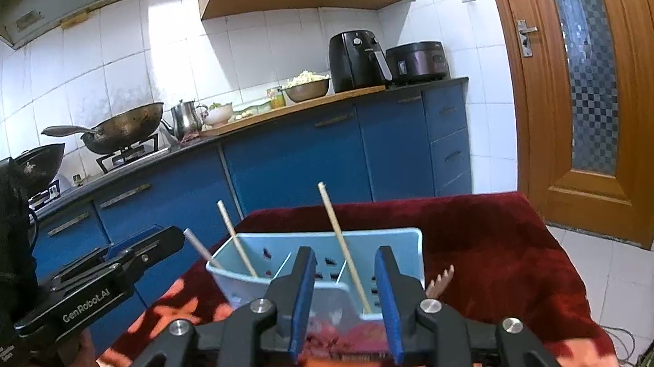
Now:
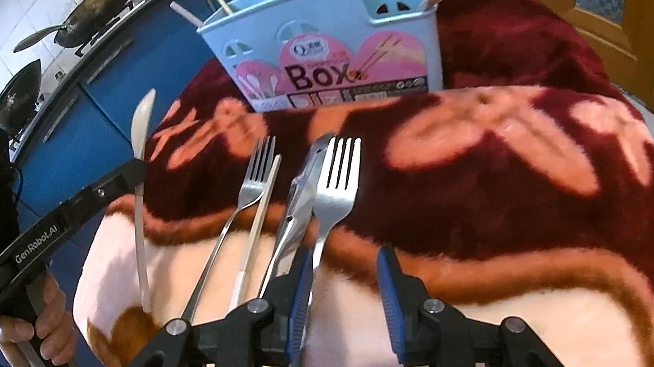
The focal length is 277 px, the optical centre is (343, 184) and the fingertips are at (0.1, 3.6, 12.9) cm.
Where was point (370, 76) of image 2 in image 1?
[357, 347]
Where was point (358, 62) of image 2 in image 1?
[346, 338]
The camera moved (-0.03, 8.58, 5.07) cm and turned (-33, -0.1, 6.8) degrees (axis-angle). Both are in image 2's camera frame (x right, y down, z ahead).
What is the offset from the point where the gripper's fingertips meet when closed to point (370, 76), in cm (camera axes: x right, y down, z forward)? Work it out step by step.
In image 1: (357, 347)
Lens distortion: too large to triangulate
Depth by eye ≈ 19.9 cm
Right of the camera ≈ 2.1 cm
Down from the camera ≈ -8.3 cm
From the fingertips = (right, down, depth) − fingertips = (2.1, -8.3, 19.9) − (0.1, 3.6, 12.9) = (2.0, -11.9, 7.0) cm
Between the fingers? no
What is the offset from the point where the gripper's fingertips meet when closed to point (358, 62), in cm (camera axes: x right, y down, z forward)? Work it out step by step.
In image 1: (346, 338)
Lens distortion: too large to triangulate
Depth by eye ≈ 19.0 cm
Right of the camera ≈ 1.1 cm
Down from the camera ≈ -9.0 cm
From the fingertips = (right, down, depth) − fingertips = (1.1, -9.0, 19.0) − (0.1, 3.6, 12.9) = (1.0, -12.6, 6.1) cm
Between the fingers? no
